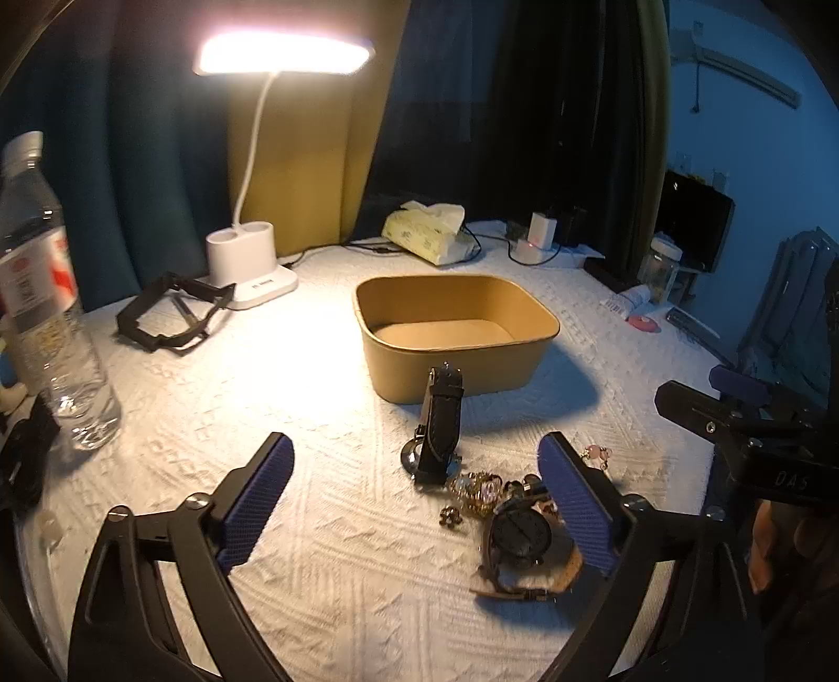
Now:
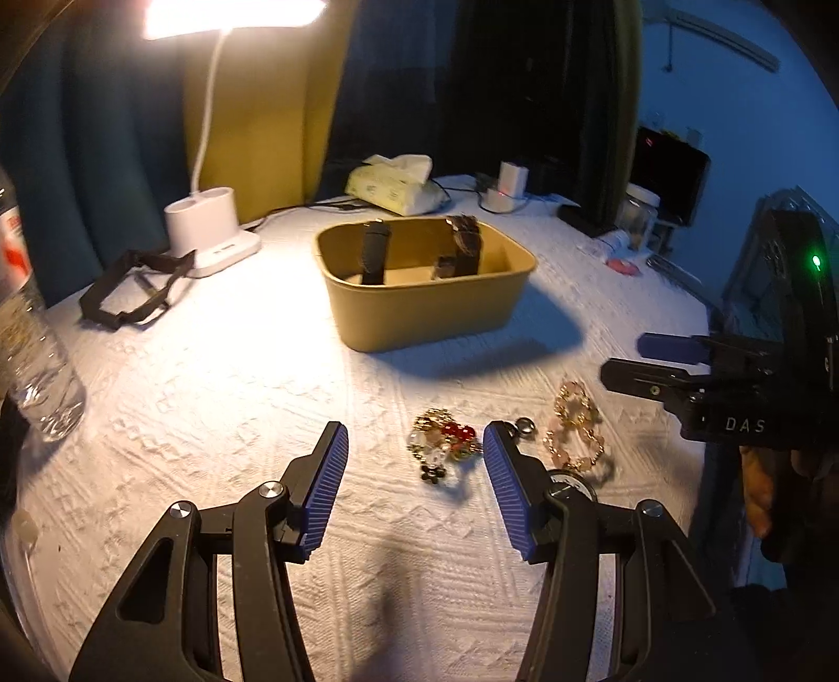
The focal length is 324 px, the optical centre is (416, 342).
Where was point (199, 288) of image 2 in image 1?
[237, 321]
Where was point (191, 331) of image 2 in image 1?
[230, 364]
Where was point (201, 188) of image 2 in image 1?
[242, 220]
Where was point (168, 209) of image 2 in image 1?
[210, 238]
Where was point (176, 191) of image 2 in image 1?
[218, 219]
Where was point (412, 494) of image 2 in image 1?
[429, 536]
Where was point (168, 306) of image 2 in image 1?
[206, 335]
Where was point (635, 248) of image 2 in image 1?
[656, 302]
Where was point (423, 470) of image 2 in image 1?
[442, 516]
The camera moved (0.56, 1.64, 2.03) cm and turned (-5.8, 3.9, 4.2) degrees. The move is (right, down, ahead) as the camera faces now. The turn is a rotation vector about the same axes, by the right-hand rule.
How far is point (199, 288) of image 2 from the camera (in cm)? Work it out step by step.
Same point in image 1: (237, 321)
Lens distortion: too large to triangulate
Estimated depth ≈ 26.5 cm
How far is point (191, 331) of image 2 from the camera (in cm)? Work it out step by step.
Same point in image 1: (230, 364)
Lens distortion: too large to triangulate
Estimated depth ≈ 21.7 cm
